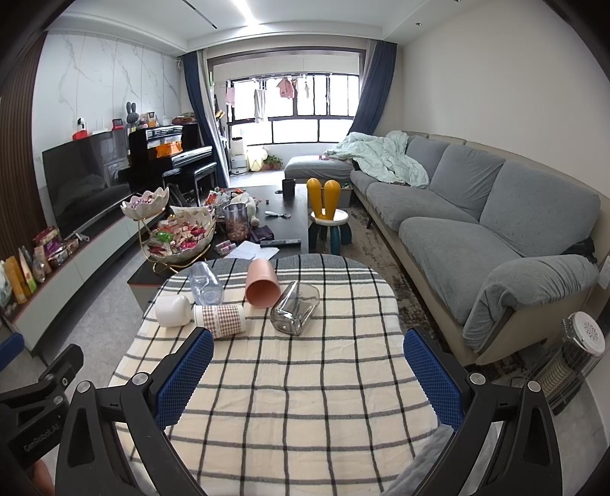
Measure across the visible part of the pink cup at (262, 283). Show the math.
Actual size: about 11.1 cm
Edge pixels: (262, 308), (264, 258)
Size in pixels = sqrt((264 - 262)^2 + (308 - 258)^2) = 50 px
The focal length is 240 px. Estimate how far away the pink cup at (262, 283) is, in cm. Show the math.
Distance = focal length * actual size / size in pixels = 240 * 11.1 / 50 = 53.3 cm
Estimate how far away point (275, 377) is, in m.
0.346
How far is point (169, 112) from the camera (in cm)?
239.1
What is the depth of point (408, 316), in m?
1.086
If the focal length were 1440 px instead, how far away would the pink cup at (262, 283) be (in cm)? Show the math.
Distance = focal length * actual size / size in pixels = 1440 * 11.1 / 50 = 319.7 cm
